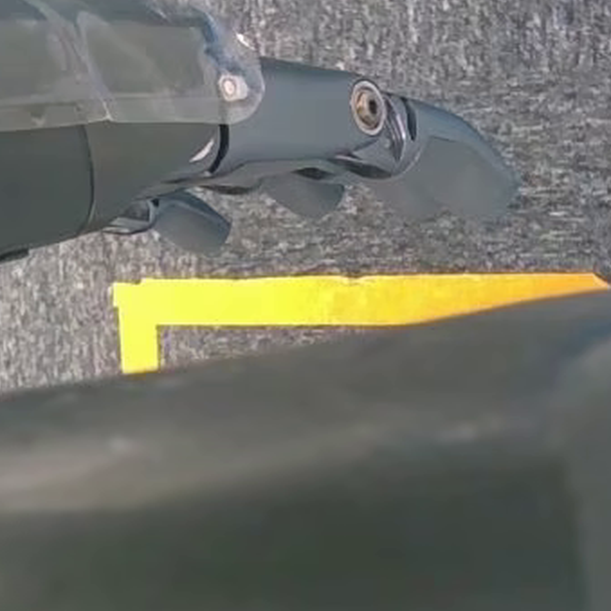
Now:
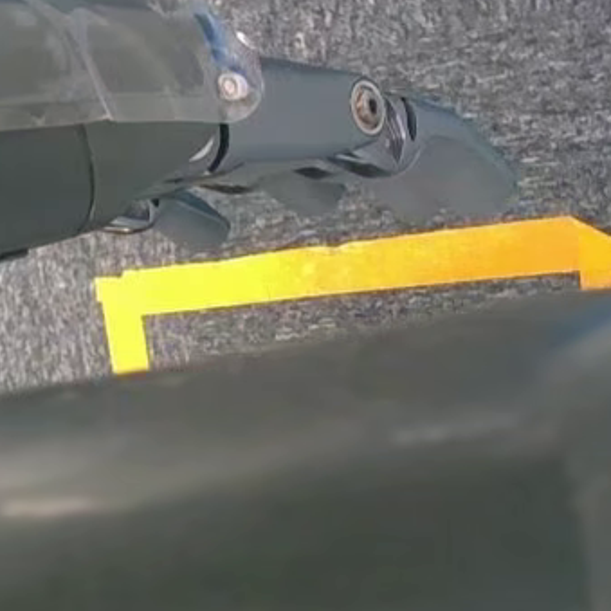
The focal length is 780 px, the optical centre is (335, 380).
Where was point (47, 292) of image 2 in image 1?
[65, 292]
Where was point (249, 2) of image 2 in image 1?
[293, 27]
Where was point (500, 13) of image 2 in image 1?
[542, 64]
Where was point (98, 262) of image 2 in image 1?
[118, 267]
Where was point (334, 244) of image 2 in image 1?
[354, 275]
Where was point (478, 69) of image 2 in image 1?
[515, 117]
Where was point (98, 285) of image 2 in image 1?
[115, 290]
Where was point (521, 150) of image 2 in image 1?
[550, 203]
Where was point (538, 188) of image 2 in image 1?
[563, 242]
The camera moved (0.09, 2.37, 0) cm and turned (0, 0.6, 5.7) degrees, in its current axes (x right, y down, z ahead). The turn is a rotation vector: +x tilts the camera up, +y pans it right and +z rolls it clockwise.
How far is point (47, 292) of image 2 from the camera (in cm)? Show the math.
Match in image 1: (65, 292)
Lens distortion: small
With the camera's turn undone = (65, 292) rotated by (0, -0.6, -5.7) degrees = (48, 319)
Disparity in y = 319 - 292 = 27 px
Pixels from centre = 319 - 380 = -61 px
Depth = (focal length × move down - pixels from centre × move ahead) / disparity = (780 × 2.37 - (-61) × 0) / 27 = (1848.6 - 0) / 27 = 1848.6 / 27 = 68.5 cm
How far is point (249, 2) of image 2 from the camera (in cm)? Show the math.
Match in image 1: (293, 27)
Lens distortion: small
With the camera's turn undone = (293, 27) rotated by (0, -0.6, -5.7) degrees = (250, 33)
Disparity in y = 33 - 2 = 31 px
Pixels from centre = 33 - 380 = -347 px
Depth = (focal length × move down - pixels from centre × move ahead) / disparity = (780 × 2.37 - (-347) × 0) / 31 = (1848.6 - 0) / 31 = 1848.6 / 31 = 59.6 cm
